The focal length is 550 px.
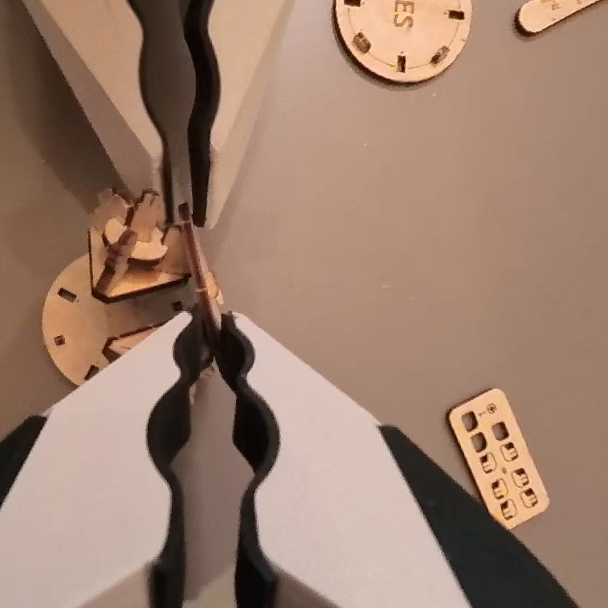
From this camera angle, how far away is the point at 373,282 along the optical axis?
0.221 m

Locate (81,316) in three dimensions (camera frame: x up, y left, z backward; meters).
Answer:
(-0.005, 0.082, -0.188)

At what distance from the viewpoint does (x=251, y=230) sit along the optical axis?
0.685ft

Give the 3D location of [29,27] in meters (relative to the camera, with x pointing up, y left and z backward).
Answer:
(0.096, 0.098, -0.192)

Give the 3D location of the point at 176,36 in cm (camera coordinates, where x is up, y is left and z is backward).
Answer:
(9.5, 4.9, -20.6)

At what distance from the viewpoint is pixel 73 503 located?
2.81 inches

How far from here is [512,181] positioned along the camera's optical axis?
0.785ft

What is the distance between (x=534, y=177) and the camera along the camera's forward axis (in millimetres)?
242

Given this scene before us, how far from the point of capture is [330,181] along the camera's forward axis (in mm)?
219

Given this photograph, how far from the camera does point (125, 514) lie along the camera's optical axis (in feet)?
0.233

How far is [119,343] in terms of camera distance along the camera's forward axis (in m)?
0.173

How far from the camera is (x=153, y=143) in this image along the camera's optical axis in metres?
0.135
